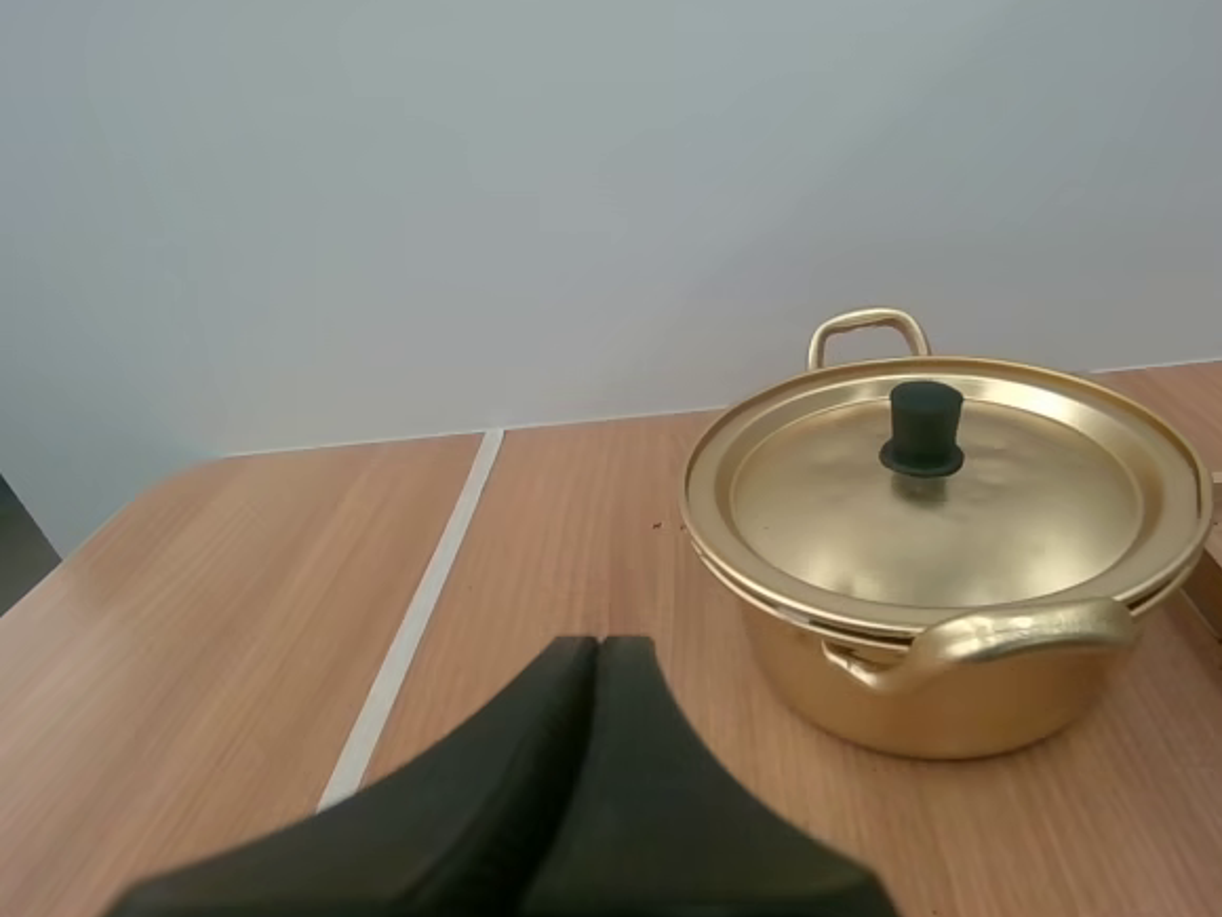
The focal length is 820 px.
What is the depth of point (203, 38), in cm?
39.4
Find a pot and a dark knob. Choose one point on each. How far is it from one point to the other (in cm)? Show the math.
Pot: at (949, 540), depth ≈ 24.4 cm
Dark knob: at (923, 405), depth ≈ 26.2 cm
Offset across the image ≈ 4.2 cm
Depth offset = 26.2 - 24.4 = 1.8 cm
Distance = sqrt(offset across the image^2 + depth offset^2) = sqrt(4.2^2 + 1.8^2) = 4.6 cm
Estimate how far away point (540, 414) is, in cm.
50.6
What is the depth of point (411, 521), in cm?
43.1
